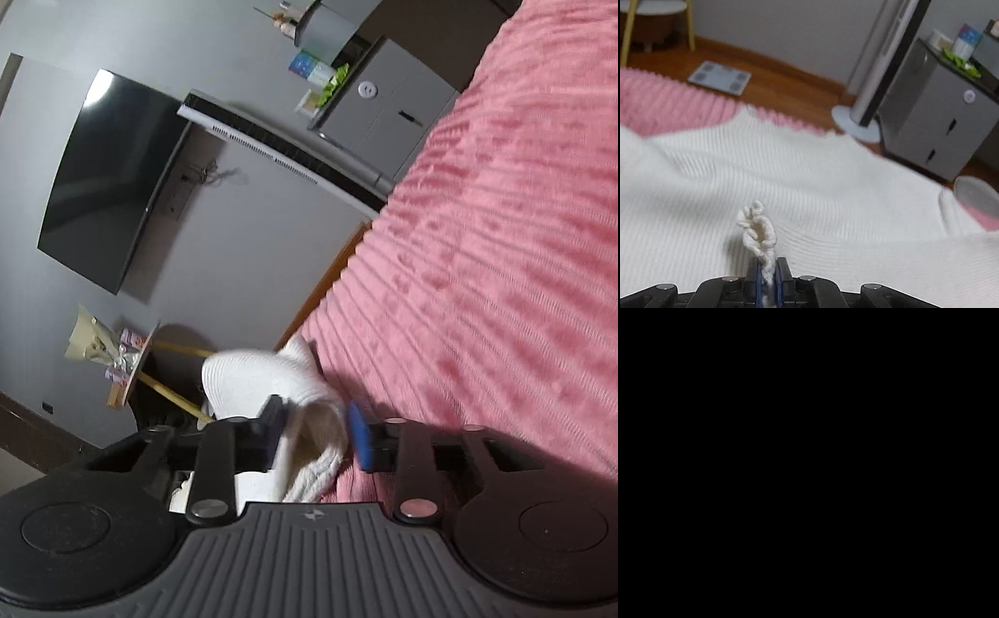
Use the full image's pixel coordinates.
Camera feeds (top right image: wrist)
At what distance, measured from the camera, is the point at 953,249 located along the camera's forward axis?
28.1cm

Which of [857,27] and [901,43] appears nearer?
[901,43]

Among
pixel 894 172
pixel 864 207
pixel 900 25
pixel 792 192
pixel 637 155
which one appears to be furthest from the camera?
pixel 900 25

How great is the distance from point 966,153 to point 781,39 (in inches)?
44.17

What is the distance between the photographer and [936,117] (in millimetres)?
1220

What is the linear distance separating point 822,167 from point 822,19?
4.632 feet

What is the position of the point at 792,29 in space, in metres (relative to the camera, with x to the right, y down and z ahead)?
(-0.073, -0.683, 1.542)

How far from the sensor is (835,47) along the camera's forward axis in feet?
5.19

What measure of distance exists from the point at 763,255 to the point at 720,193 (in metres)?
0.09

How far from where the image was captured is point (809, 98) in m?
1.55

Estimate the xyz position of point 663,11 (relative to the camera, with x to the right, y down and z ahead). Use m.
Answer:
(-0.658, -0.709, 1.189)

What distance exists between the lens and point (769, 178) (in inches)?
9.54

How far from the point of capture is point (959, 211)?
33.6 centimetres

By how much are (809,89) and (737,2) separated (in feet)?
2.08

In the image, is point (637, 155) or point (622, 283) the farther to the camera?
point (637, 155)

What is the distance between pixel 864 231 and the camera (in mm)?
250

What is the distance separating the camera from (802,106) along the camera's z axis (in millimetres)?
1466
